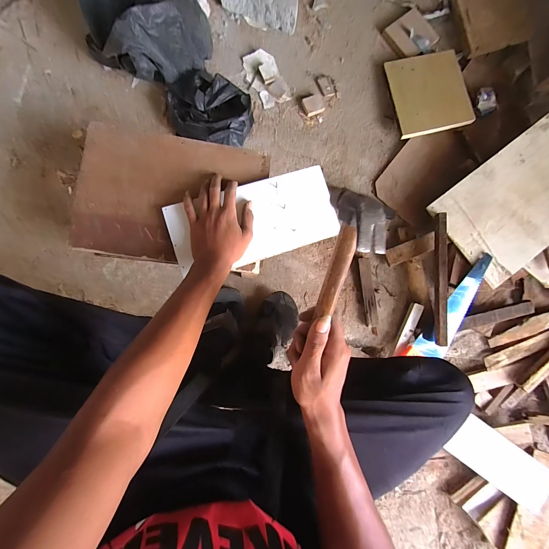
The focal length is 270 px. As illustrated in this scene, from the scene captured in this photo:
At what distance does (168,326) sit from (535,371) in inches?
38.47

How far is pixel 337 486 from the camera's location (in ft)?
1.03

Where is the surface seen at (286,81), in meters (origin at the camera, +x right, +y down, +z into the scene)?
(0.031, -0.520, 0.740)

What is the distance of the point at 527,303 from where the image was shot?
726mm

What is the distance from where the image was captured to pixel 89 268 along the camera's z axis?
65.4cm

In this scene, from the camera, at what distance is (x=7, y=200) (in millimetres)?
635

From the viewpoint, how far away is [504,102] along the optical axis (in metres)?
0.78

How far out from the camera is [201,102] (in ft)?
2.15

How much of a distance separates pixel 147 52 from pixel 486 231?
2.914ft

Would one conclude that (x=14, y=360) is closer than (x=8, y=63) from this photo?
Yes

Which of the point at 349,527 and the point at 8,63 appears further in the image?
the point at 8,63

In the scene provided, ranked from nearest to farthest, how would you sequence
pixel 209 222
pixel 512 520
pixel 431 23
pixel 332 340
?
1. pixel 332 340
2. pixel 209 222
3. pixel 512 520
4. pixel 431 23

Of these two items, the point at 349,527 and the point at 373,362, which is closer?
the point at 349,527

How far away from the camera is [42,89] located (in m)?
0.66

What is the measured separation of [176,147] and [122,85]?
0.38 meters

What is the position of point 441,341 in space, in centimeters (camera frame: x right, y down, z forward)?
(41.2, 16.5, 67.8)

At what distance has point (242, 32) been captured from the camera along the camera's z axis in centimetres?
74.3

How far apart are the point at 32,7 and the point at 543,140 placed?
132.4 centimetres

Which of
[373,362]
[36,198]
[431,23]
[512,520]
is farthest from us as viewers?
[431,23]

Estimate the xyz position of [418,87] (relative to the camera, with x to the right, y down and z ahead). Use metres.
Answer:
(0.396, -0.518, 0.757)

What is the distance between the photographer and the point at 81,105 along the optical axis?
0.68 metres

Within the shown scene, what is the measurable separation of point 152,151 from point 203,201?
148 mm

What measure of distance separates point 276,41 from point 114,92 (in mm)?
451
